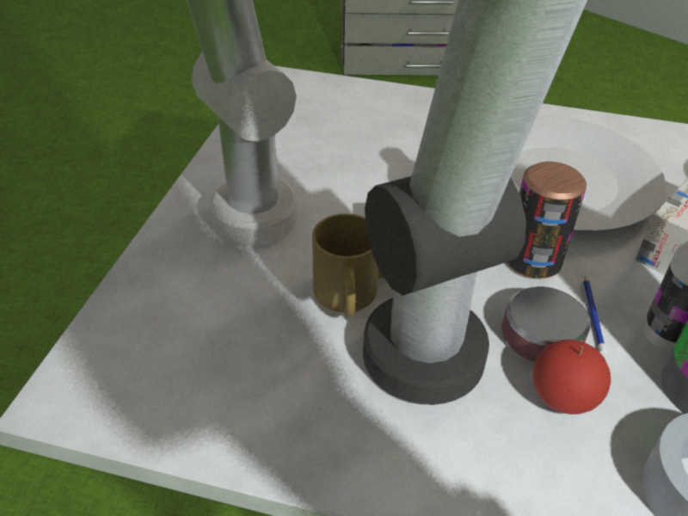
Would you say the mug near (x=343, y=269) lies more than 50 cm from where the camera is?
Yes.

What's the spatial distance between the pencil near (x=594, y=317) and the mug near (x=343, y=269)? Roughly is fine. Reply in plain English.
My estimate is 28 cm.

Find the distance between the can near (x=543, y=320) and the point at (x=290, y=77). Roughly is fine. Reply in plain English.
I get 63 cm.

